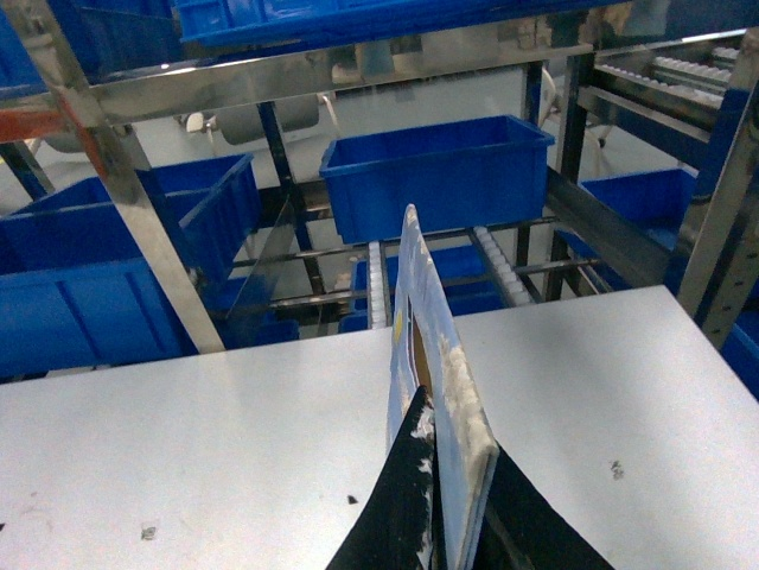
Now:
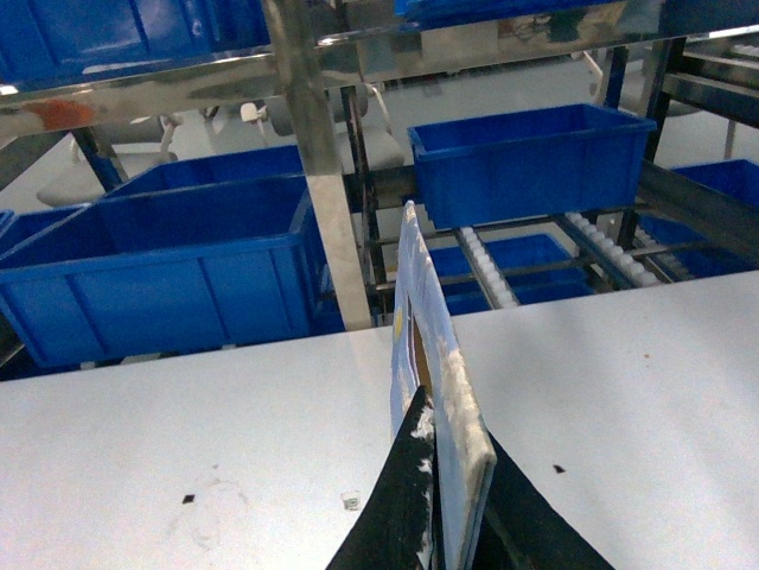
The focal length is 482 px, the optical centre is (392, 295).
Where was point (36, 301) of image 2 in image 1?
out of view
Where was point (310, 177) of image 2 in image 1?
[124, 208]
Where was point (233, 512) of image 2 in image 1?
[33, 542]
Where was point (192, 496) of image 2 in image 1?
[3, 525]
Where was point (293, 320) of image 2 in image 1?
[163, 340]
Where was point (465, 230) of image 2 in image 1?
[372, 245]
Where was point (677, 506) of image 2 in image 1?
hidden
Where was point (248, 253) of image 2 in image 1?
[105, 277]
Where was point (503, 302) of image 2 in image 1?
[377, 322]
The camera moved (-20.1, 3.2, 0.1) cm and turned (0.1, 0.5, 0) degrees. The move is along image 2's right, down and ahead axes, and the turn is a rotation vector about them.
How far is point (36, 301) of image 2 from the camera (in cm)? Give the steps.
Match in image 1: out of view, so can't triangulate
Estimated depth ≈ 66.6 cm
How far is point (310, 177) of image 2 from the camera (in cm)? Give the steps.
Match in image 1: (124, 208)
Lens distortion: small
With the camera's turn undone = (124, 208) rotated by (-0.1, -0.5, 0) degrees = (119, 208)
Shift in x = 119 − 310 = -191 px
Pixels from centre = 119 − 392 = -273 px
Depth = (focal length × move right − pixels from centre × move ahead) ÷ shift = (482 × (-20.1) − (-273) × 0.1) ÷ (-191) = (-9688.2 − (-27.3)) ÷ (-191) = -9660.9 ÷ (-191) = 50.6 cm
